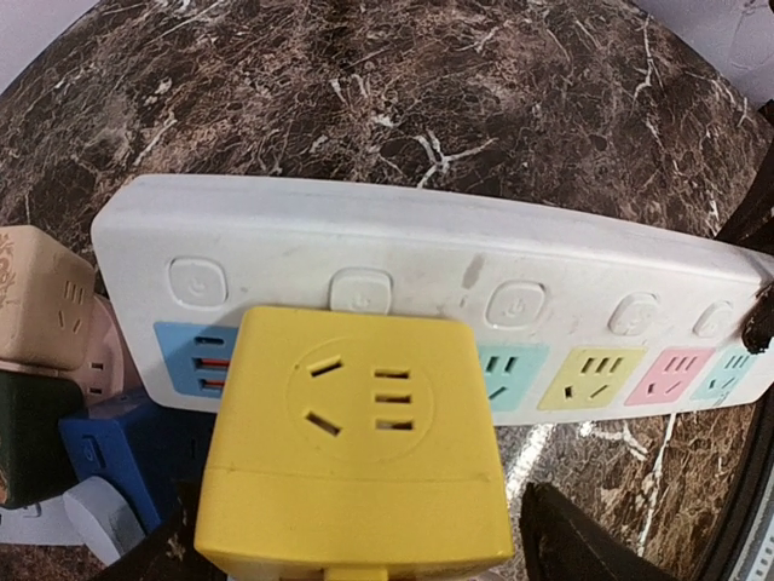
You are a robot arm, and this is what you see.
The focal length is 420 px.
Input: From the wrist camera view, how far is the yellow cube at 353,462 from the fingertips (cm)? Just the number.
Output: 3.5
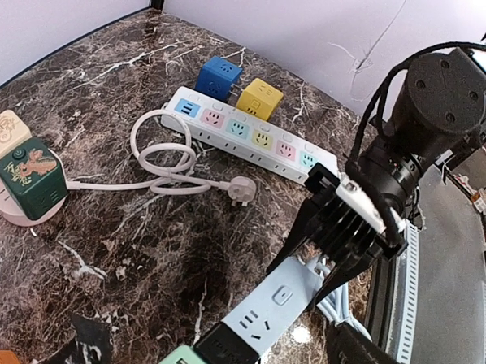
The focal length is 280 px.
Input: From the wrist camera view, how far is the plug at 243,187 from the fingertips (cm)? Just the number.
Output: 28.0
